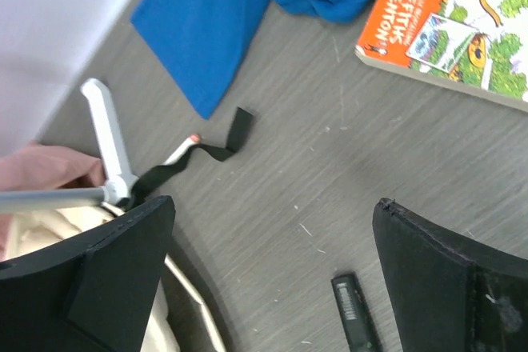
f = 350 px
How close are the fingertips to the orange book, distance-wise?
22.8 centimeters

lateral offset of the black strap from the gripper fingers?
16.1 centimeters left

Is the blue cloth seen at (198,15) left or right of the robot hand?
left

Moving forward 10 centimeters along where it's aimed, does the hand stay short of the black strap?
yes

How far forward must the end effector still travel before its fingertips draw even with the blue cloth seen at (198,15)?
33.6 centimeters

